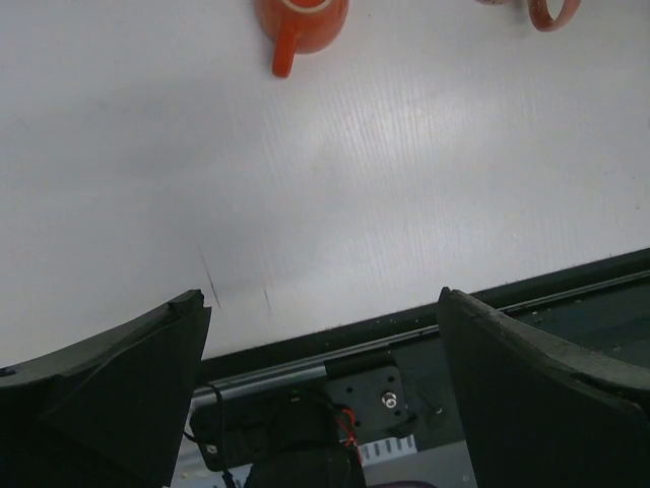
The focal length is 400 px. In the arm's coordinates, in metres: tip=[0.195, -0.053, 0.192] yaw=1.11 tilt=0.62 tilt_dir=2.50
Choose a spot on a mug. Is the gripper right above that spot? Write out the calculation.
Mug: at (303, 25)
Where the gripper would land: (298, 210)
Error right in the image ≈ 0.003 m
Error up in the image ≈ 0.122 m
Image right, in the arm's axes = (cos(yaw), sin(yaw)) = (cos(1.11), sin(1.11)) = (0.445, 0.896)
Image up, in the arm's axes = (-sin(yaw), cos(yaw)) = (-0.896, 0.445)
Move = error right × image right + error up × image up = 0.003 × (0.445, 0.896) + 0.122 × (-0.896, 0.445) = (-0.108, 0.057) m
Goal = tip + move = (0.195, -0.053) + (-0.108, 0.057) = (0.087, 0.004) m
Length of the move = √((-0.108)² + 0.057²) = 0.122 m
Lined up (within 0.02 m)? 0.122 ≥ 0.02, so no
